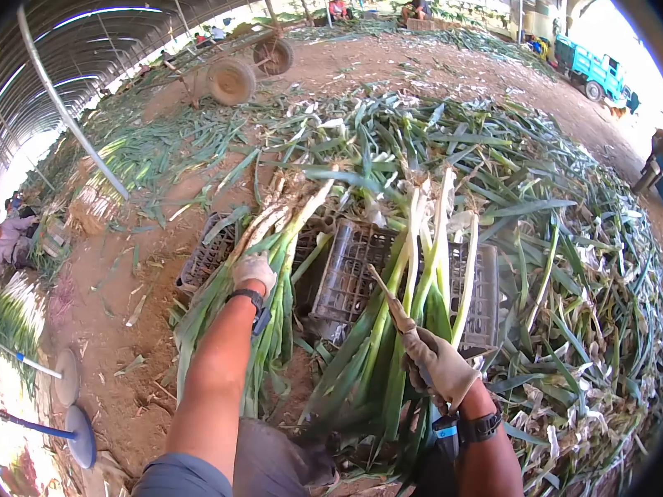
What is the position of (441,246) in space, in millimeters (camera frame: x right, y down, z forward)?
(264, -6, 571)

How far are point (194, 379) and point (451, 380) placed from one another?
33.4cm

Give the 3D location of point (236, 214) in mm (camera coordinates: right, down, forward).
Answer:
(-316, -117, 808)

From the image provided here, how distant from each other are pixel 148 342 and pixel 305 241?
0.868 meters

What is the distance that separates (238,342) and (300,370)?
0.501m

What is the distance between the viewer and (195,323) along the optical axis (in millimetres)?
579

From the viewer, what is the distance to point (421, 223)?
0.632 metres

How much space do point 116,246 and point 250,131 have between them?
1221mm

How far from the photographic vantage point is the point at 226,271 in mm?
664

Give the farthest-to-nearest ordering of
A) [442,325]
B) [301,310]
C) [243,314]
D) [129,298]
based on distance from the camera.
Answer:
[129,298], [301,310], [442,325], [243,314]

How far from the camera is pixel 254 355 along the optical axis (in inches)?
21.26

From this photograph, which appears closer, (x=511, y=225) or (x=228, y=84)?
(x=511, y=225)

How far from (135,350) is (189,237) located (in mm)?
641

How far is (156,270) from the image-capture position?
1.071 m

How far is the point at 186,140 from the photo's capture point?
170.0 centimetres

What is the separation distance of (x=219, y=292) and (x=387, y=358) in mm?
458

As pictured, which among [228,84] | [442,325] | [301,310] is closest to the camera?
[442,325]

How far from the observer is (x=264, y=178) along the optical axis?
50.77 inches

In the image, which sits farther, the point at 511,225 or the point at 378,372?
the point at 511,225

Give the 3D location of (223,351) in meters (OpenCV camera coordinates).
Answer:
(-0.154, 0.149, 0.321)

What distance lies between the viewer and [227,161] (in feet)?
4.747

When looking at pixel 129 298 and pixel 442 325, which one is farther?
pixel 129 298

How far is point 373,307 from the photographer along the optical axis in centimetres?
54.8
